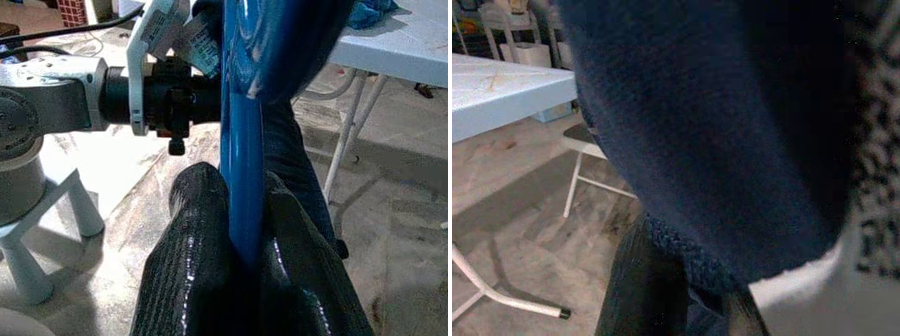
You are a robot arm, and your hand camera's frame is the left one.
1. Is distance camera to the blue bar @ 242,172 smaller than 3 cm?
Nope.
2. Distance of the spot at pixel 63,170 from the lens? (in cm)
Roughly 95.3 cm from the viewpoint.
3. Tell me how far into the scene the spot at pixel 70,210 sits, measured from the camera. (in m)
1.142 m.
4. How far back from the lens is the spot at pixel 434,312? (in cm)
98.1 cm.
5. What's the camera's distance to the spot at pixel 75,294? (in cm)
It's roughly 96.6 cm from the lens.
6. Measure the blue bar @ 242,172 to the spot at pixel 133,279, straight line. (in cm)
They're about 102.1 cm apart.
